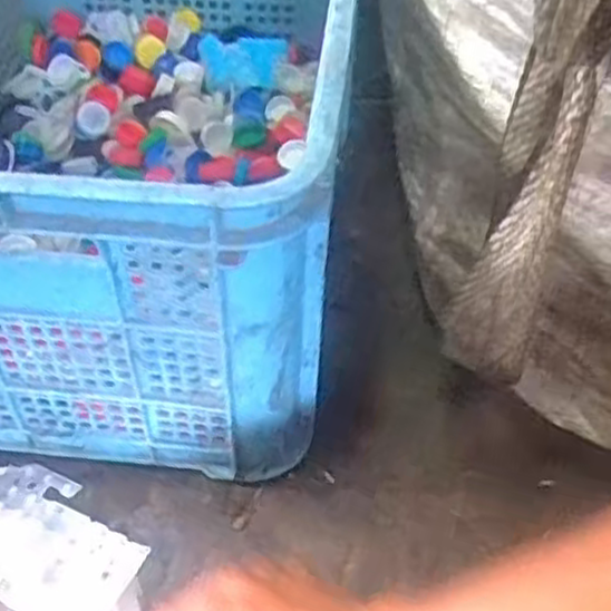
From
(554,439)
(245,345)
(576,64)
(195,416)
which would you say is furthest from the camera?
(554,439)

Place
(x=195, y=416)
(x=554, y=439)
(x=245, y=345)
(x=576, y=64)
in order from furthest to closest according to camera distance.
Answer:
(x=554, y=439) > (x=195, y=416) > (x=245, y=345) > (x=576, y=64)

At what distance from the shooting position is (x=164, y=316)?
1.813 feet

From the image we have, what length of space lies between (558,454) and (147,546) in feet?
1.16

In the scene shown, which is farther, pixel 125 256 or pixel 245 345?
pixel 245 345

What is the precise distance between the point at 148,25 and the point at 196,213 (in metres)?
0.49

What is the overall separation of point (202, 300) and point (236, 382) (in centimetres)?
8.5

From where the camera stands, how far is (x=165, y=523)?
0.66 metres

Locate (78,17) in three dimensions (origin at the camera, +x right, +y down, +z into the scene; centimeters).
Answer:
(-22.3, -27.8, 87.9)

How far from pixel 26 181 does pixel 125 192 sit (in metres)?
0.05

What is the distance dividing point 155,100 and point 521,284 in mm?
474

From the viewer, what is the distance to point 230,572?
0.46 metres

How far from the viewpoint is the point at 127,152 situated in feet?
2.65

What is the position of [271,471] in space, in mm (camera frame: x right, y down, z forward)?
(-28, 136, 688)

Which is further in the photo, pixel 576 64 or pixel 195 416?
pixel 195 416

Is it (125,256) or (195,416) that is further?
(195,416)

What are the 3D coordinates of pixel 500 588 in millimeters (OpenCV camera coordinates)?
(85, 124, 364)

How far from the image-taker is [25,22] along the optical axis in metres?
0.85

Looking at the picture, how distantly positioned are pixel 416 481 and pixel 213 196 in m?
0.35

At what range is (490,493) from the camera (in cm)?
70.7

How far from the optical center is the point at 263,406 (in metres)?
0.63

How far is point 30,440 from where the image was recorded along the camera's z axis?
675 mm

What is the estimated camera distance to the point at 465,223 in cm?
68.9
